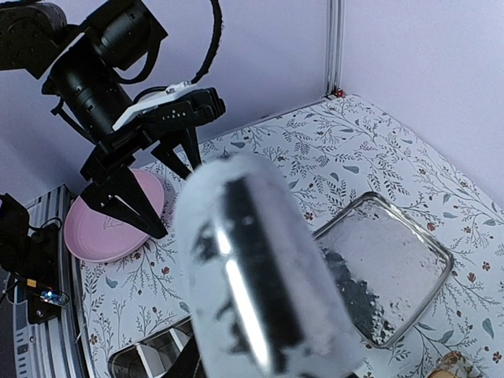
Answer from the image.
### How far is the metal tray located at x=342, y=234 in front of your fingers, counting only the direction they point? Answer in a sentence.
The along-axis distance from the fingertips to the metal tray located at x=342, y=234 works out to 9.5 in.

### Tell me the sideways offset of the metal tray located at x=342, y=234 relative to the end effector. Answer in a sentence.
Centering the tool tip on the metal tray located at x=342, y=234 calls for a sideways translation of 5.0 in right.

